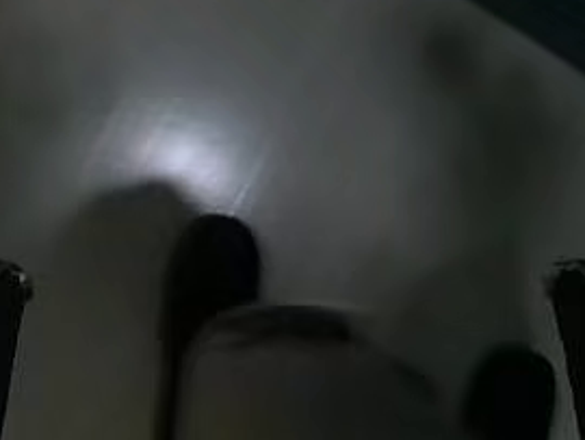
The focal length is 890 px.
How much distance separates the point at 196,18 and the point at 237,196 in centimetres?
13.3

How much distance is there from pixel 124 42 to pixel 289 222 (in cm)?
17.9

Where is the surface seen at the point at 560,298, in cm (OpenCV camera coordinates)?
(3.4, 1.0, 11.5)

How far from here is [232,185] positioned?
25.66 inches

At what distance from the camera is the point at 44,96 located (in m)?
0.626

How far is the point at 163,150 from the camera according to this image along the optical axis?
0.641 metres

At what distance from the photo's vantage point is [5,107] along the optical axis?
62.2 centimetres

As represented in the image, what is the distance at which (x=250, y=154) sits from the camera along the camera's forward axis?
652mm

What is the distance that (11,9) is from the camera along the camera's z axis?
614mm

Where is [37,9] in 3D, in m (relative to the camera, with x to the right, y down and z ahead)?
(-0.183, -0.151, 0.617)

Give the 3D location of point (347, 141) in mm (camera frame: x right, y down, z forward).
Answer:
(40, -59, 666)

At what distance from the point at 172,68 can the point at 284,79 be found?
83 mm

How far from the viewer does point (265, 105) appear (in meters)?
0.652

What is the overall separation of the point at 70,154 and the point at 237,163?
122 mm

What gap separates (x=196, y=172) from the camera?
2.120 ft

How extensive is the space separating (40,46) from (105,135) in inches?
3.10

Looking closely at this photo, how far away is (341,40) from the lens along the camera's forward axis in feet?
2.138
